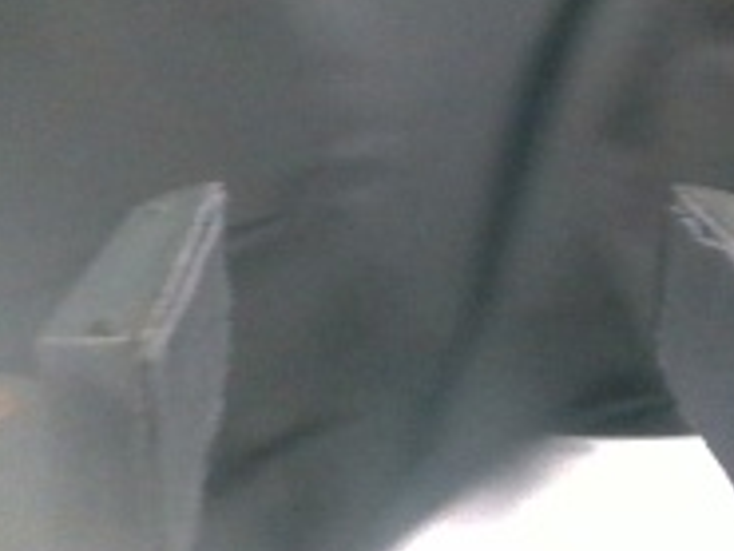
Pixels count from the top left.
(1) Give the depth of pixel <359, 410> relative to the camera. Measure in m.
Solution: 0.114 metres
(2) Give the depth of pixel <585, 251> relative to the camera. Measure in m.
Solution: 0.128 metres
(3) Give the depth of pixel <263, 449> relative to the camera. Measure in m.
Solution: 0.111 metres
